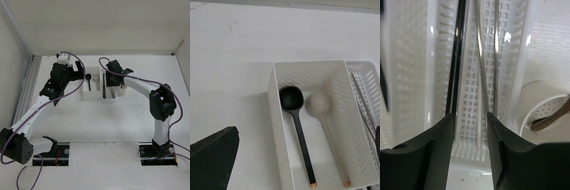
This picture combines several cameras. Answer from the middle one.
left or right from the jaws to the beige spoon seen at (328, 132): right
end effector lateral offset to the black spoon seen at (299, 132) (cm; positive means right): -1.8
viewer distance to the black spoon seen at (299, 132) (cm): 39.6
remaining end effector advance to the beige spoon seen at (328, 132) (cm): 14.9
